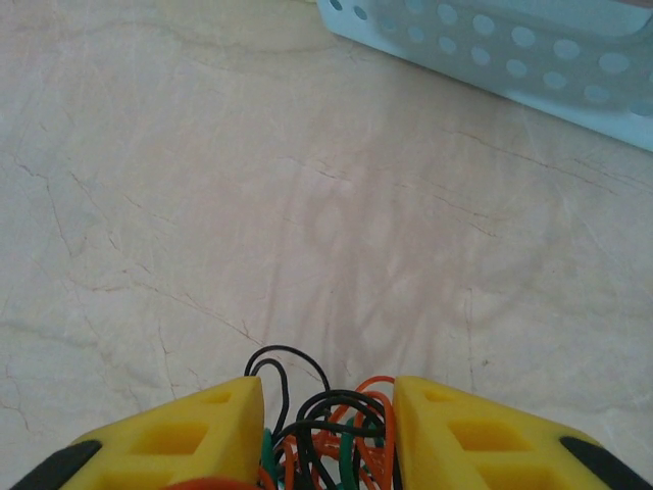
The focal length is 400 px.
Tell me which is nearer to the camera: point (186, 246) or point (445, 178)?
point (445, 178)

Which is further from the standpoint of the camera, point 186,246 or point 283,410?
point 186,246

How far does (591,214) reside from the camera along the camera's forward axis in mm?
149

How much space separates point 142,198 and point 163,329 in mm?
73

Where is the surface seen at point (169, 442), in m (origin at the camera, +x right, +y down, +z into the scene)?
(-0.027, 0.035, 0.072)

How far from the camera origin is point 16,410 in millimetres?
186

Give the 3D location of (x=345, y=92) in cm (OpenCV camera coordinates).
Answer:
(1.2, -7.6, 19.8)

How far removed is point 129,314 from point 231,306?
53mm

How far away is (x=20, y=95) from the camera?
26.9 centimetres

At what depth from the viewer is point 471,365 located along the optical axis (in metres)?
0.143

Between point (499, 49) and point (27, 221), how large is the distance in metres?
0.255

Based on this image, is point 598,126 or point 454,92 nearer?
point 598,126

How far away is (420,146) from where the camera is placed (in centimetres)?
17.7

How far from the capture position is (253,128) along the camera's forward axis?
0.675 ft

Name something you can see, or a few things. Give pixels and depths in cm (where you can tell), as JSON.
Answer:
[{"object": "cables", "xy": [321, 420]}, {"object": "table", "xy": [204, 153], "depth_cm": 20.9}, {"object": "blue basket", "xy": [509, 51], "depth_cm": 14.5}]

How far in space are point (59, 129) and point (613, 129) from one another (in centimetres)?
29.0

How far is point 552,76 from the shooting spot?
0.142 m

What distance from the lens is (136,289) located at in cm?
19.2
